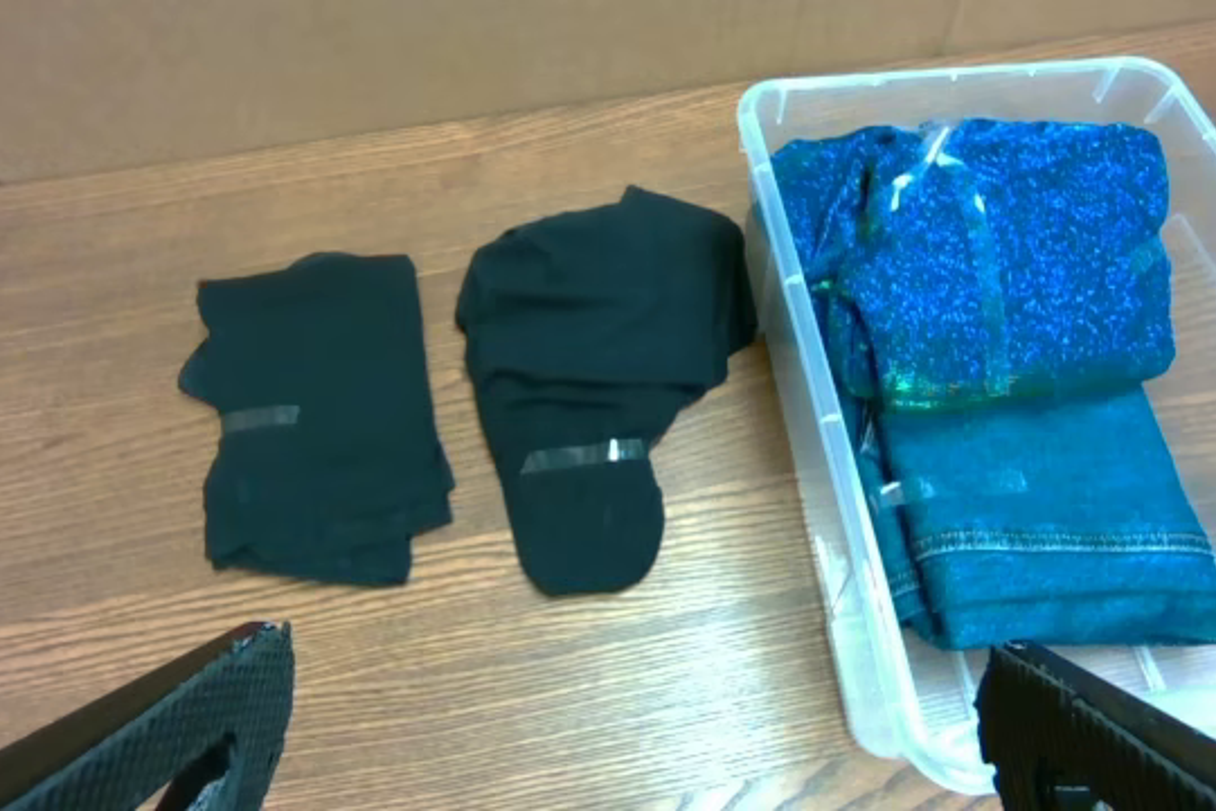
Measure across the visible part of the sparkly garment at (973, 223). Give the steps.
Actual span ≈ 15.9 cm
Opposite edges: (966, 120), (987, 399)
Apparent span = √((987 - 966)² + (399 - 120)²) = 280 px
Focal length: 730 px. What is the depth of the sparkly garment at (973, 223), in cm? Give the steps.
Distance = focal length · actual span / apparent span = 730 · 15.9 / 280 = 41.5 cm
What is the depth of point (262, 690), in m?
0.09
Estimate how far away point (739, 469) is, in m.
0.47
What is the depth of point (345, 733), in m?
0.39
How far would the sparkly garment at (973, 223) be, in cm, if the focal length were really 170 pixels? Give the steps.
Distance = focal length · actual span / apparent span = 170 · 15.9 / 280 = 9.7 cm
